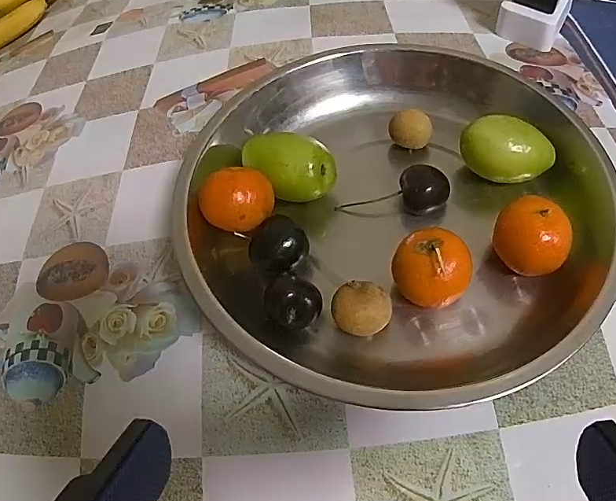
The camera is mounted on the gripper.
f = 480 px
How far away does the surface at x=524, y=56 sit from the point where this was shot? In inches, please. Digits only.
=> 13.3
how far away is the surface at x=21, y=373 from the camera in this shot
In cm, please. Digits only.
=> 23.3
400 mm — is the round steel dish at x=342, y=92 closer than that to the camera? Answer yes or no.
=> Yes
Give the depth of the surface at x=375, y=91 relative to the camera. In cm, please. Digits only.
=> 30.8
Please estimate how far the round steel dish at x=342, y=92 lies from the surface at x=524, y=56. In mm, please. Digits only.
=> 160
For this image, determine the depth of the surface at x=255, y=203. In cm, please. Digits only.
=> 23.6
